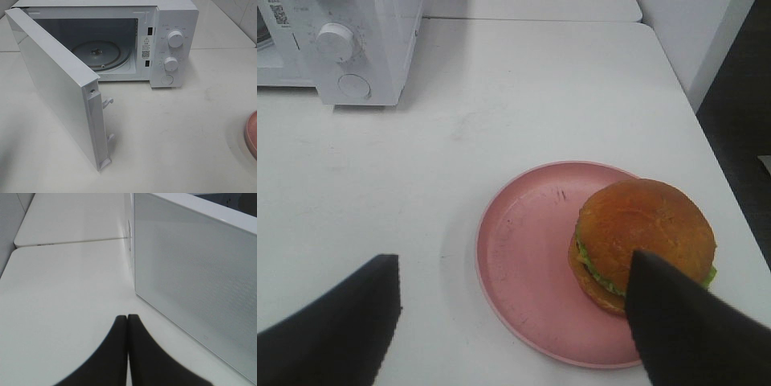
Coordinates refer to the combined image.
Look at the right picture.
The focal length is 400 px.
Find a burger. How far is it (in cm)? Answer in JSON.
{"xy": [643, 234], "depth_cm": 30.3}
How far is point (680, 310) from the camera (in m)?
0.09
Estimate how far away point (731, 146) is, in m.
1.62
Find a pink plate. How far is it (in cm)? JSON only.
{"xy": [522, 265], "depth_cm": 38.6}
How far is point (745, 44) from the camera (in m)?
2.12
